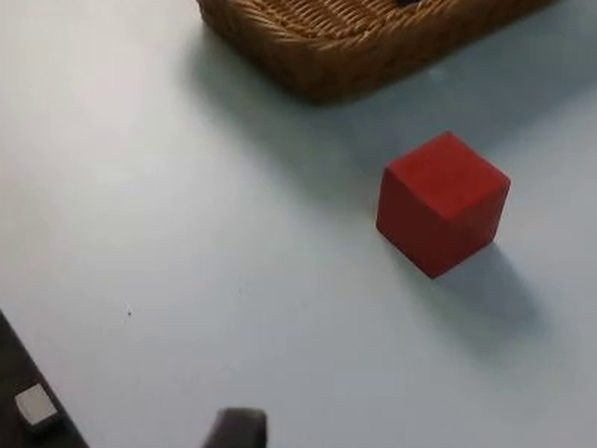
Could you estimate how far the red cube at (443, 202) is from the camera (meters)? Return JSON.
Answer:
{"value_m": 0.467}
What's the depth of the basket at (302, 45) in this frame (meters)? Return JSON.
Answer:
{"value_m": 0.525}
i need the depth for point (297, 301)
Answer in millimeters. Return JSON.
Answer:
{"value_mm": 483}
